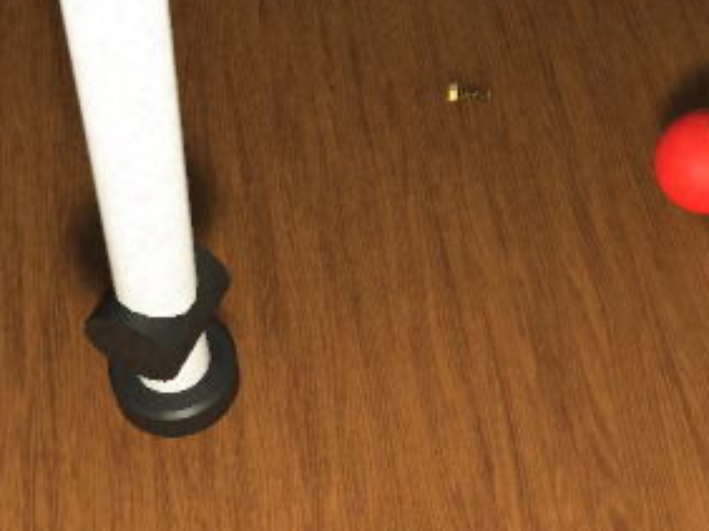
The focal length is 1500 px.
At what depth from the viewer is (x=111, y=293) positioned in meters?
0.971

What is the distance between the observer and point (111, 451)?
1060 mm

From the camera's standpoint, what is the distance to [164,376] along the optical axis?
0.989 metres

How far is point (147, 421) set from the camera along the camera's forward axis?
1.045m

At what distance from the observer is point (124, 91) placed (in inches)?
29.90
